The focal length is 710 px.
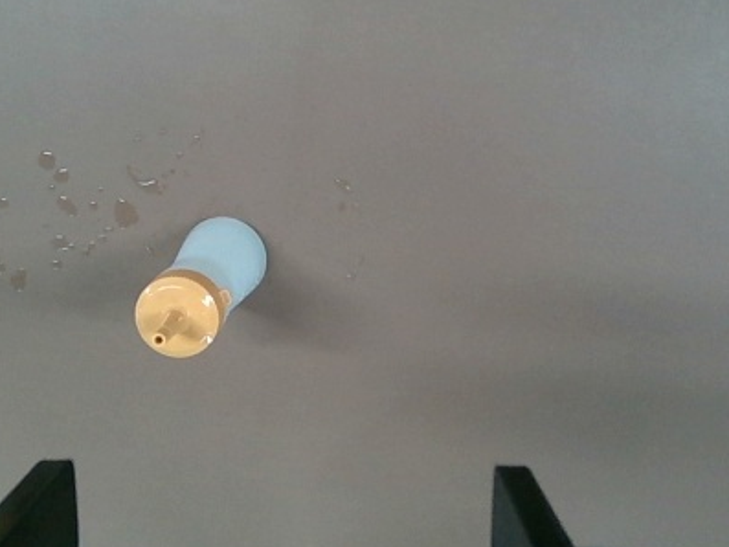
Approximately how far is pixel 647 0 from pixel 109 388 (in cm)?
54.9

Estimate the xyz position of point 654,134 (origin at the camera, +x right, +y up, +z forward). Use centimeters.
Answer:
(23.3, 11.2, 57.1)

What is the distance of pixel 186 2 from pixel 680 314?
480 mm

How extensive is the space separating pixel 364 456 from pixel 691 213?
34.4 cm

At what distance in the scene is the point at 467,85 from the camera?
0.560 metres

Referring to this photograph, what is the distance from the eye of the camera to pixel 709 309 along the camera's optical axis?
1.993 feet

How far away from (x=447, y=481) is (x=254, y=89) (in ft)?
1.243

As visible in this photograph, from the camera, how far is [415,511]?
0.654 metres

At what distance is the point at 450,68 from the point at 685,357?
315mm

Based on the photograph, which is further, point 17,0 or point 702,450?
point 702,450

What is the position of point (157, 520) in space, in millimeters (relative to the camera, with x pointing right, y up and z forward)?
(-189, -224, 656)

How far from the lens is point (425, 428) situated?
633 millimetres

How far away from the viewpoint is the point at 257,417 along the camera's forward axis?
0.630 metres

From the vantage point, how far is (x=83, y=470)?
64.3 cm

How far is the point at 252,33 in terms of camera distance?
21.56 inches

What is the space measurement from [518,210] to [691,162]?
0.469 feet

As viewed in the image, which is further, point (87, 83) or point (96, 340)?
point (96, 340)

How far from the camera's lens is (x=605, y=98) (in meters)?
0.563

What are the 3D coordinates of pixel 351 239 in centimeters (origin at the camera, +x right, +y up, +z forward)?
(-1.1, 2.9, 59.1)

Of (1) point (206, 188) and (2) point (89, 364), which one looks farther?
(2) point (89, 364)

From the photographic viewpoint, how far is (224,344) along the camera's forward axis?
61.3 centimetres
